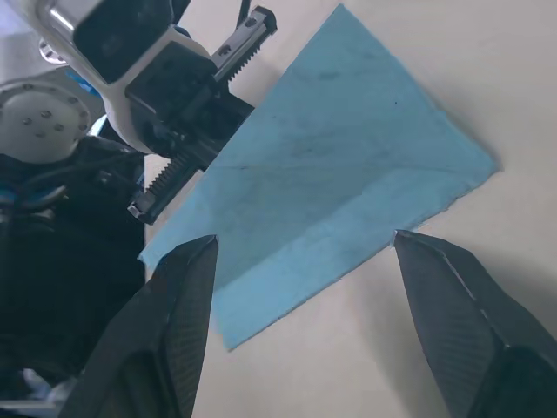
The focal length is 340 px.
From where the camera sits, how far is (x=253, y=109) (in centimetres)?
15.5

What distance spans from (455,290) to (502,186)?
6.1cm

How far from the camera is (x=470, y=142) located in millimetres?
116

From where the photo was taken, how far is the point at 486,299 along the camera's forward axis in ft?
0.21

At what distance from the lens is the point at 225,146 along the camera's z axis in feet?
0.51

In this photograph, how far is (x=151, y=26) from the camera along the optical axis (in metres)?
0.14

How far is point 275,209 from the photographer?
0.520 ft

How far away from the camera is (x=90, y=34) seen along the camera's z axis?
0.420ft

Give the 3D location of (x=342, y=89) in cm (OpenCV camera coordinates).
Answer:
(2.7, -4.9, 14.3)

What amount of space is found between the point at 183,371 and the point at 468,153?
0.356 ft

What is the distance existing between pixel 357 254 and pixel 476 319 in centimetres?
6.9

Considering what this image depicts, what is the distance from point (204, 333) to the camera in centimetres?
8.5

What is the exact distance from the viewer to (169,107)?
14.2 cm

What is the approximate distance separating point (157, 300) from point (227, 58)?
119 millimetres

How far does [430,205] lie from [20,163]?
0.27 m

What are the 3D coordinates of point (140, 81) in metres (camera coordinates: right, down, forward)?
(-0.059, -0.053, 0.145)

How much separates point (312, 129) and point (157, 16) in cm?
7.8

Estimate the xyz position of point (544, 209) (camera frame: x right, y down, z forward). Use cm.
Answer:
(7.9, 0.1, 10.0)
